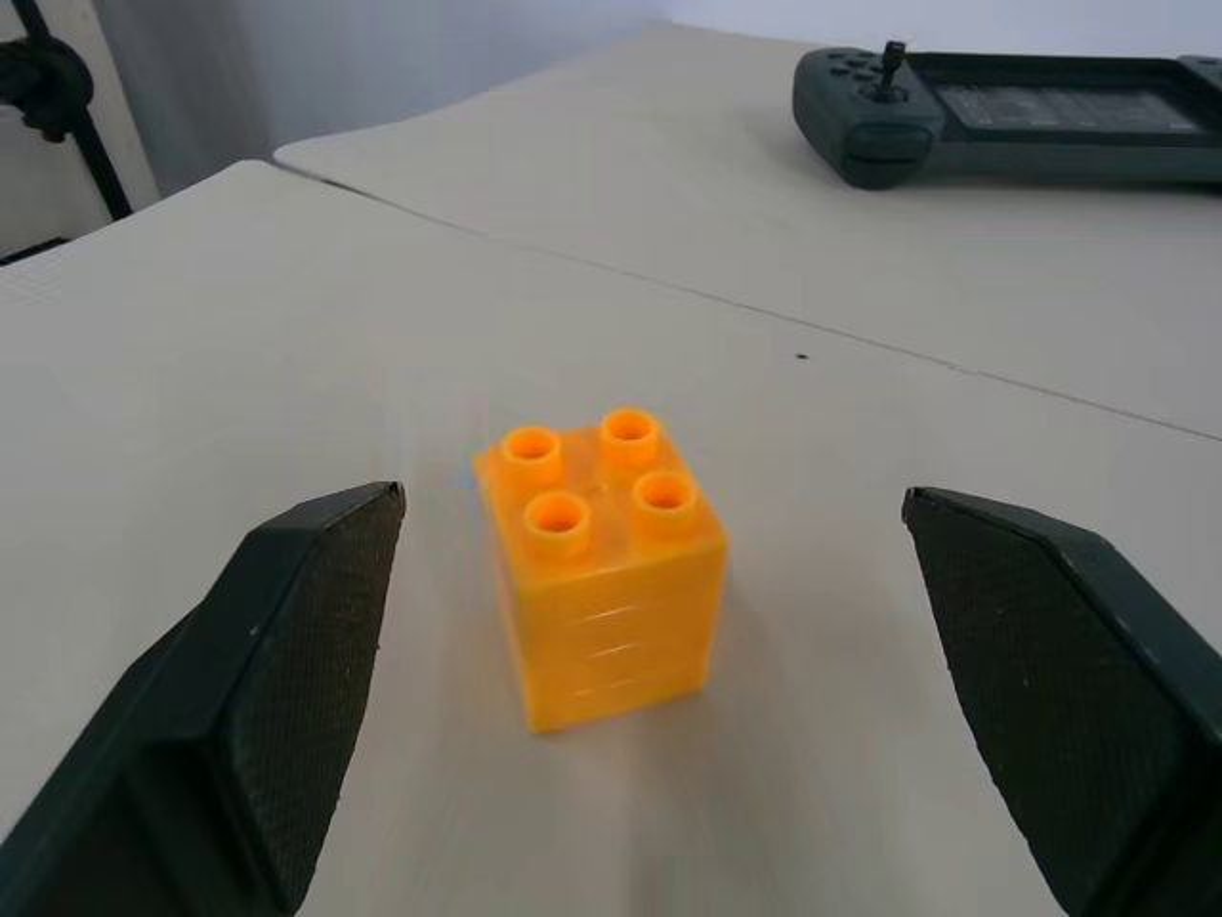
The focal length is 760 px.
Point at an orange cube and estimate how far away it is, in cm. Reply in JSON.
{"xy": [606, 566], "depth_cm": 10.9}
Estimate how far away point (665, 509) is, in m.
0.118
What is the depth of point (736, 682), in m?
0.134
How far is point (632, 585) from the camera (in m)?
0.112
